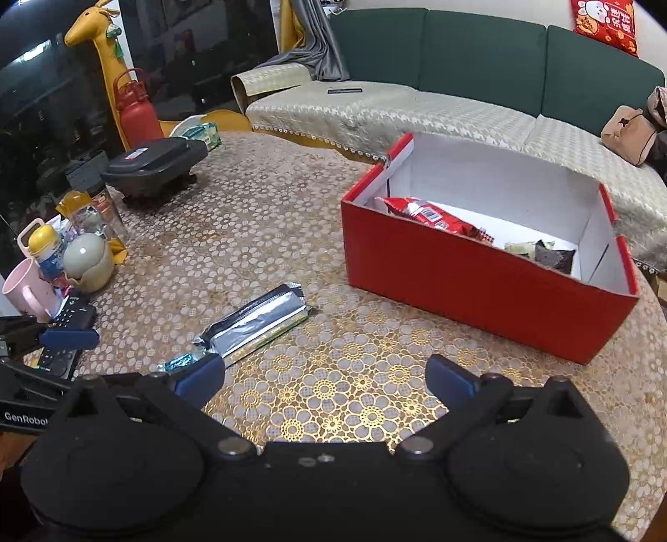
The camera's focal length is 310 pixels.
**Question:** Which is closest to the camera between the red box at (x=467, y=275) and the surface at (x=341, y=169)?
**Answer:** That would be the red box at (x=467, y=275).

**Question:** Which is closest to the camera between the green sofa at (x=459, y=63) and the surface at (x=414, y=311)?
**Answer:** That would be the surface at (x=414, y=311).

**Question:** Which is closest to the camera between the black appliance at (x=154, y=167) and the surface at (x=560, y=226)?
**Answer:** That would be the surface at (x=560, y=226).

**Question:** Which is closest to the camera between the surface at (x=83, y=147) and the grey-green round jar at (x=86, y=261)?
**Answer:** That would be the grey-green round jar at (x=86, y=261).

